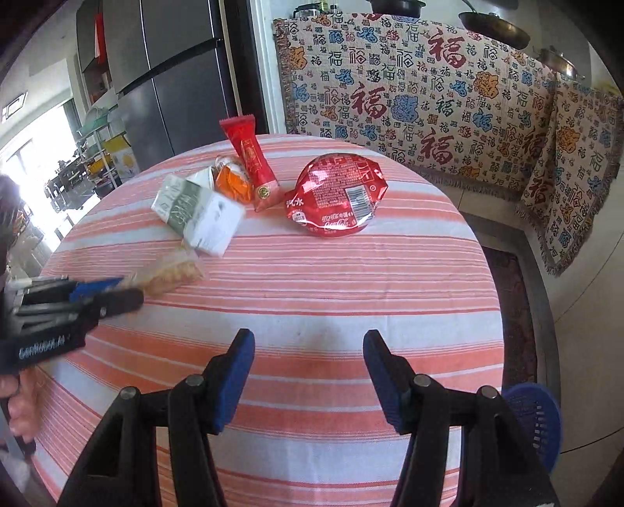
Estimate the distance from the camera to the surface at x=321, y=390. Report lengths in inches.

5.2 in.

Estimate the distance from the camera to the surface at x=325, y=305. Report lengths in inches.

6.7 in.

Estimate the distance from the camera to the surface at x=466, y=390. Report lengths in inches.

4.6 in.

